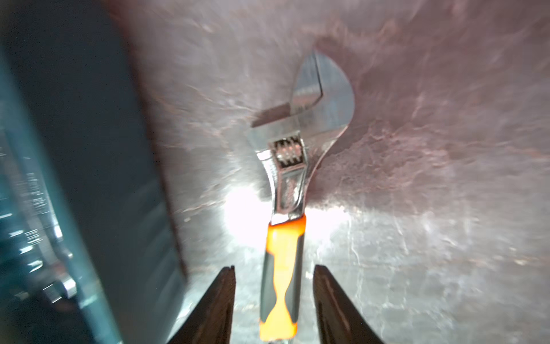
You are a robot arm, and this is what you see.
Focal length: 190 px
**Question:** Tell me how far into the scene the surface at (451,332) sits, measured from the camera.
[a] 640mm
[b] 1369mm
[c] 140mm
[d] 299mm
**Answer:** c

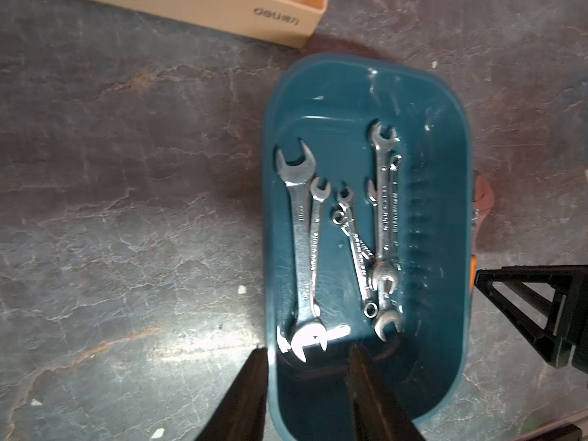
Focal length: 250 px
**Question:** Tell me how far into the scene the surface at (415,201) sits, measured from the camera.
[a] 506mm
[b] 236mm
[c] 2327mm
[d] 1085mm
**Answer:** b

